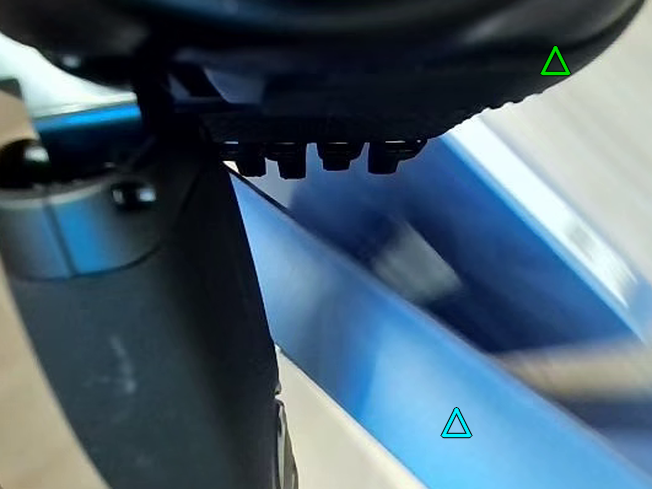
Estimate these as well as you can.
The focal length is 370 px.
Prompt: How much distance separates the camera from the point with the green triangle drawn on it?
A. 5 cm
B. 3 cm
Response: A

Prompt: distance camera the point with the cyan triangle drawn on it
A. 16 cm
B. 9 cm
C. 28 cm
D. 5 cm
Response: B

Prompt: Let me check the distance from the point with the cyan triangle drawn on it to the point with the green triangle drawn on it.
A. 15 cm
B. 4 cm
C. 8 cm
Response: C

